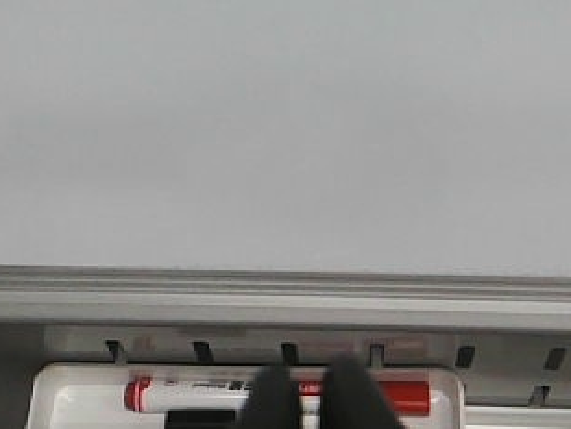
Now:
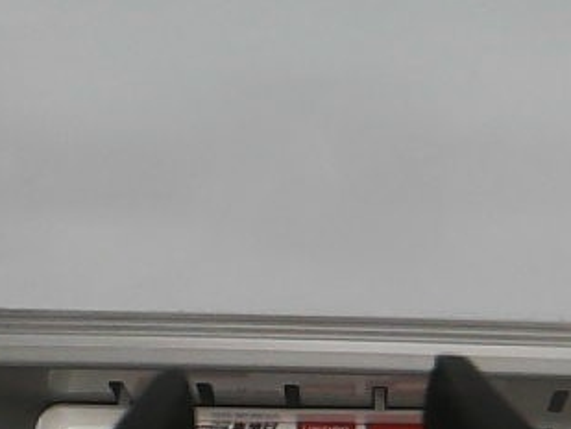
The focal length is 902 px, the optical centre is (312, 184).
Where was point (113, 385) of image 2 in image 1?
[110, 344]
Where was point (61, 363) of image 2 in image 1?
[58, 320]
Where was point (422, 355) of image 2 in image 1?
[420, 311]
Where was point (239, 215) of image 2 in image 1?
[235, 170]
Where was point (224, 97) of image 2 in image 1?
[219, 49]
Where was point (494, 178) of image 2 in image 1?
[493, 132]
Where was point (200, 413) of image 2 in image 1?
[197, 371]
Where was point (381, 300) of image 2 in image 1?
[379, 256]
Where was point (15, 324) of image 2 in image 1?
[10, 281]
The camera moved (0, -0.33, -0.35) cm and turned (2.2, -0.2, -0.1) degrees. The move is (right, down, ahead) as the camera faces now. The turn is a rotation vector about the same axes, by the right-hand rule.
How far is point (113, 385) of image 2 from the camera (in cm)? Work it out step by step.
In image 1: (110, 344)
Lens distortion: small
Corrected for the turn = (110, 344) rotated by (-2.2, 0.2, 0.1) degrees = (111, 379)
Disparity in y = 379 - 385 = -6 px, too small to triangulate
Depth by eye ≈ 41.4 cm
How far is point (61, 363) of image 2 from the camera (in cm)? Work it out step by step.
In image 1: (58, 320)
Lens distortion: small
Corrected for the turn = (58, 320) rotated by (-2.2, 0.2, 0.1) degrees = (59, 355)
Disparity in y = 355 - 363 = -8 px, too small to triangulate
Depth by eye ≈ 30.1 cm
